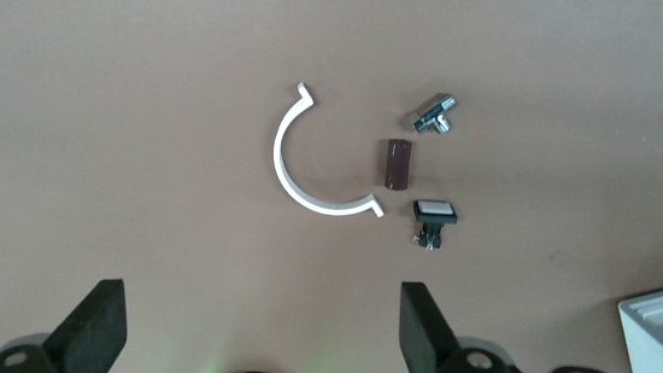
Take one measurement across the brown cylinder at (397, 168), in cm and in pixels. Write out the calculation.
True size ~ 6.5 cm
Edges: (395, 190), (400, 139)
Size in pixels = sqrt((400 - 395)**2 + (190 - 139)**2) = 51 px
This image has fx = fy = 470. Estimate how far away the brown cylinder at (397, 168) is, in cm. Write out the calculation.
Distance = focal length * true size / size in pixels = 470 * 6.5 / 51 = 59.9 cm
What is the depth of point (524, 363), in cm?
66.8
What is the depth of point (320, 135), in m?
0.606
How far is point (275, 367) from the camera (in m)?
0.695
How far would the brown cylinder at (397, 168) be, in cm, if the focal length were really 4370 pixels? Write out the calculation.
Distance = focal length * true size / size in pixels = 4370 * 6.5 / 51 = 557.0 cm
